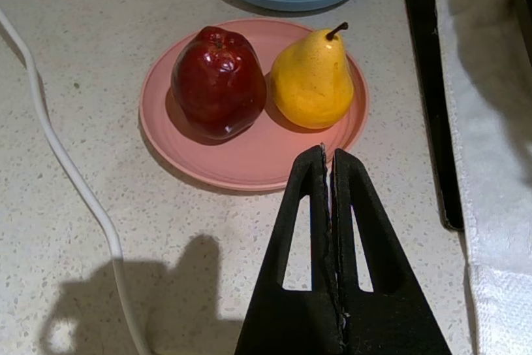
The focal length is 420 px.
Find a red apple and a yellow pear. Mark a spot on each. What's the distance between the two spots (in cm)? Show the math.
Red apple: pixel (218, 84), depth: about 28.9 cm
Yellow pear: pixel (311, 72), depth: about 31.1 cm
Difference across the image: about 6.6 cm
Depth difference = 31.1 - 28.9 = 2.2 cm
Total distance = sqrt(difference across the image^2 + depth difference^2) = sqrt(6.6^2 + 2.2^2) = 7.0 cm
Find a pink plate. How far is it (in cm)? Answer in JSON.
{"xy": [244, 164], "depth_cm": 33.2}
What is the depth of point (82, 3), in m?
0.43
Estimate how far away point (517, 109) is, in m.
0.37
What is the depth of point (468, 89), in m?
0.38
